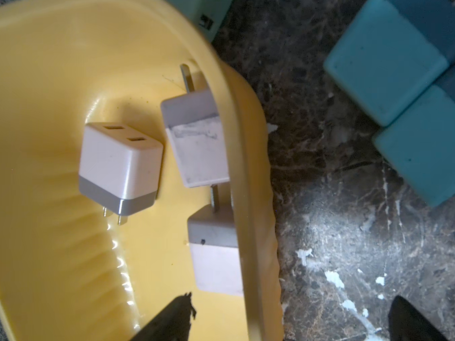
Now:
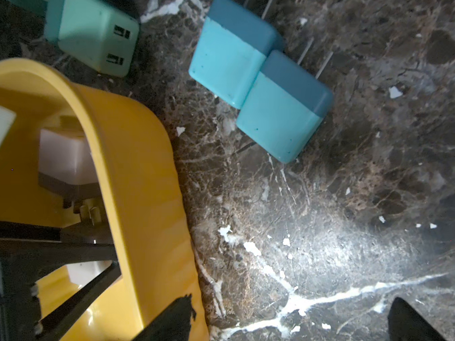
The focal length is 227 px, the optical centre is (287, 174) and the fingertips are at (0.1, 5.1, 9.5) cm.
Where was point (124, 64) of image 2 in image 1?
[211, 29]
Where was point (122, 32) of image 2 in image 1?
out of view
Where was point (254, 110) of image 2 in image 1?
[413, 135]
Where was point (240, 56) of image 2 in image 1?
[416, 61]
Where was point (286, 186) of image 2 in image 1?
[398, 220]
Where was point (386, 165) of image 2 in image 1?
out of view
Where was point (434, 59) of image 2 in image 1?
out of view
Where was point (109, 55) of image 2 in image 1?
[202, 16]
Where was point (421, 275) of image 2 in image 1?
out of view
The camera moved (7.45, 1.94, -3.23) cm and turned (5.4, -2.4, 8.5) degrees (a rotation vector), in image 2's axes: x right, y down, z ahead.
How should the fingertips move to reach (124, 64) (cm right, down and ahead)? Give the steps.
Same point in image 1: (211, 29)
Lens distortion: small
Corrected for the turn = (211, 29) rotated by (-5.4, 2.4, -8.5) degrees = (207, 70)
Parallax in x = 207 - 124 = 83 px
Pixels from centre = 207 - 287 = -80 px
Depth = (focal length × move right - pixels from centre × move ahead) / parallax = (227 × 7.45 - (-80) × (-3.23)) / 83 = (1691.15 - 258.4) / 83 = 1432.75 / 83 = 17.3 cm
Right of the camera ≈ -12.5 cm
Down from the camera ≈ -7.8 cm
From the fingertips = (right, down, depth) - fingertips = (-12.5, -7.8, 17.3) - (0.1, 5.1, 9.5) = (-12.6, -12.9, 7.8) cm
Would the fingertips close on that exact spot? no
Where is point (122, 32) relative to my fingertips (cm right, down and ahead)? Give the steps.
Same point in image 1: out of view, so can't triangulate
Depth ≈ 15.5 cm
Right of the camera ≈ -11.3 cm
Down from the camera ≈ -9.1 cm
From the fingertips = (right, down, depth) - fingertips = (-11.3, -9.1, 15.5) - (0.1, 5.1, 9.5) = (-11.4, -14.2, 6.0) cm
Would the fingertips close on that exact spot? no
